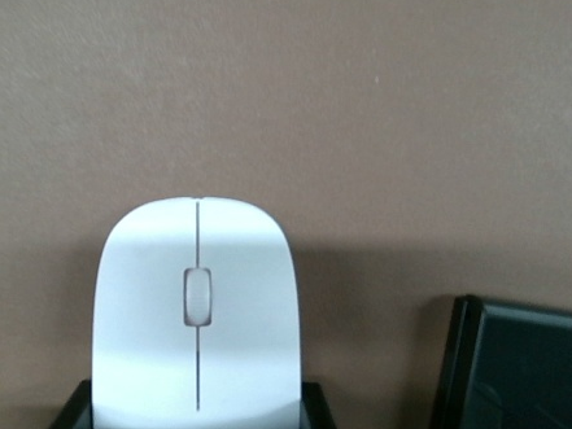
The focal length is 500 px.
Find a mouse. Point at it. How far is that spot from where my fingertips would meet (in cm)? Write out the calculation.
Where the fingertips would meet: at (199, 406), depth ≈ 16.4 cm
Mouse: at (196, 376), depth ≈ 14.0 cm
Ahead = object depth − fingertip depth = 14.0 − 16.4 = -2.4 cm
Right of the fingertips ≈ 0.1 cm
Down from the fingertips ≈ -1.8 cm
Total distance = √(ahead² + right² + down²) = √((-2.4)² + 0.1² + (-1.8)²) = 3.0 cm
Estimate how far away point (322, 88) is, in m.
0.160
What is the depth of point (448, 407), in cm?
16.2
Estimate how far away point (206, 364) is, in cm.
14.0
